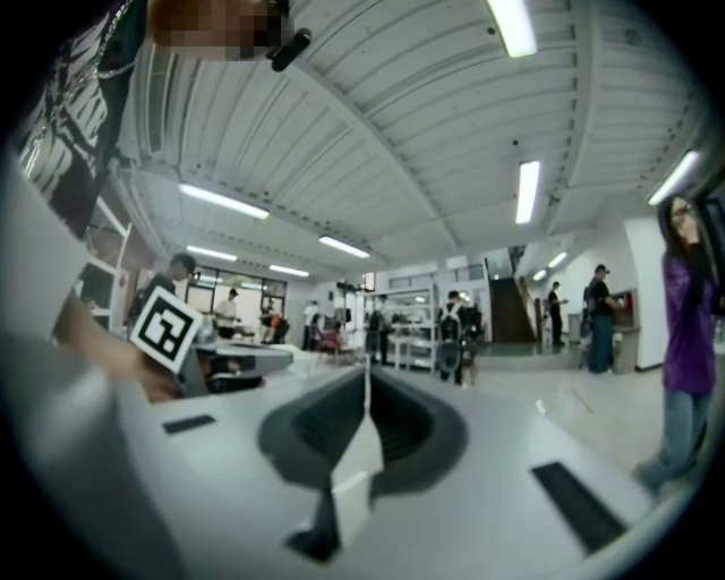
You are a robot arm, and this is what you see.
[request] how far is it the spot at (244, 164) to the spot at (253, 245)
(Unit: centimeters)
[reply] Around 267.5 centimeters, point to point.
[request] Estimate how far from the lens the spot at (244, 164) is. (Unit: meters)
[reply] Roughly 1.539 meters from the viewpoint.
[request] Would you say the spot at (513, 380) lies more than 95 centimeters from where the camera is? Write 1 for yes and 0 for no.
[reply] 1
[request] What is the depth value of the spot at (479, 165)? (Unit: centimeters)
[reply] The spot at (479, 165) sits about 157.8 centimeters away.
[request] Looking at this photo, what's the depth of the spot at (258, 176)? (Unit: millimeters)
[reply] The depth is 1766 millimeters.
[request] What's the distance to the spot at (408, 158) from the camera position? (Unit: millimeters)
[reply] The camera is 1631 millimeters from the spot at (408, 158).
